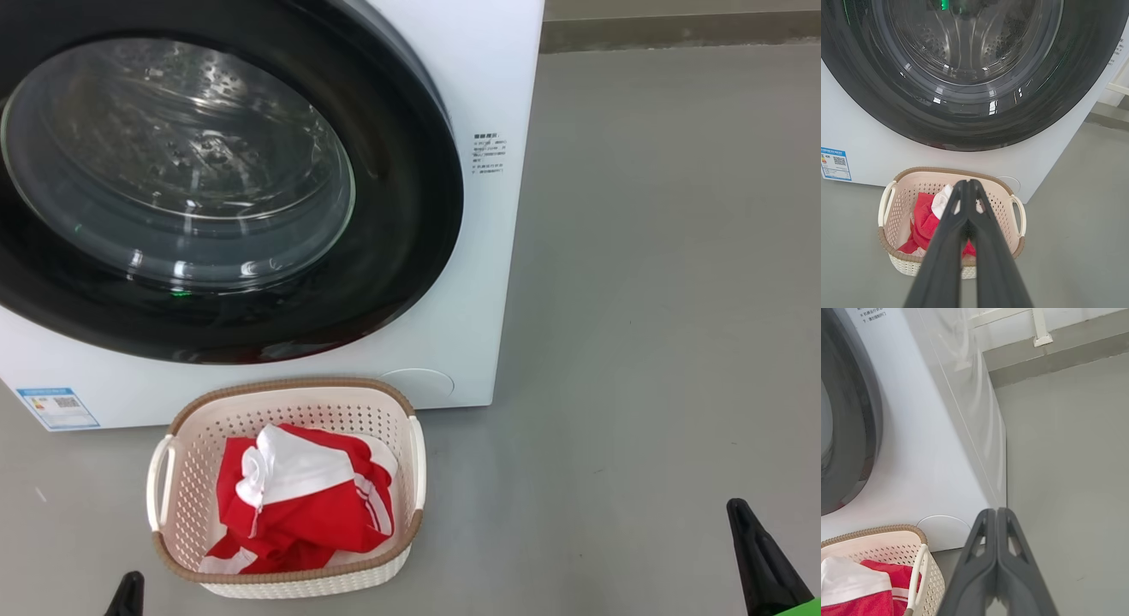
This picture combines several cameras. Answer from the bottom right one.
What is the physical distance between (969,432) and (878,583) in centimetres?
29.5

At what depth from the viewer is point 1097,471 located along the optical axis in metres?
0.693

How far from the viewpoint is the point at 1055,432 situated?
87.2 centimetres

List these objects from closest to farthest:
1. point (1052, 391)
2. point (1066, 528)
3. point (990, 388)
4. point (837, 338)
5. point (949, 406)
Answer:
point (837, 338)
point (949, 406)
point (1066, 528)
point (990, 388)
point (1052, 391)

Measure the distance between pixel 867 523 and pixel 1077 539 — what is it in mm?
411

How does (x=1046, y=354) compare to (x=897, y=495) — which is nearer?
(x=897, y=495)

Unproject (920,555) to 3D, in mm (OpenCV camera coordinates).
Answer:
(-90, 151, 477)

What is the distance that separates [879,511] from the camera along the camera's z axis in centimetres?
55.8

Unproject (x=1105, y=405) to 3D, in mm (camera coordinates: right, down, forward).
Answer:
(389, -171, 902)

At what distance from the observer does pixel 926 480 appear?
50.3 centimetres

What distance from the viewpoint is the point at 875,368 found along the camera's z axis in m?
0.393

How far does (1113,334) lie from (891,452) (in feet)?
3.262

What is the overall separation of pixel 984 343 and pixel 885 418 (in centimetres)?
103.2

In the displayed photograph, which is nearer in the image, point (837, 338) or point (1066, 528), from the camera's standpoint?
point (837, 338)

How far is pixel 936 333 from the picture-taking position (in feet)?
1.496

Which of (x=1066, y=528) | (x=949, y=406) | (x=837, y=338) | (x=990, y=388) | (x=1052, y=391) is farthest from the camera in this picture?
(x=1052, y=391)

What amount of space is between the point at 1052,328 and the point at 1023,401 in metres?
0.478

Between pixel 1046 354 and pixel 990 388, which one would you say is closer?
pixel 990 388

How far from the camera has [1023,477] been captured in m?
0.763

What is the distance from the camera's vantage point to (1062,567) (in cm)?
52.9

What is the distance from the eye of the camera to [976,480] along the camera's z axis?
0.499 meters

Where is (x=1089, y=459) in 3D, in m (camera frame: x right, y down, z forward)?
(0.281, -0.008, 0.737)

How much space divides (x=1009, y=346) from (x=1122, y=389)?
0.585 m
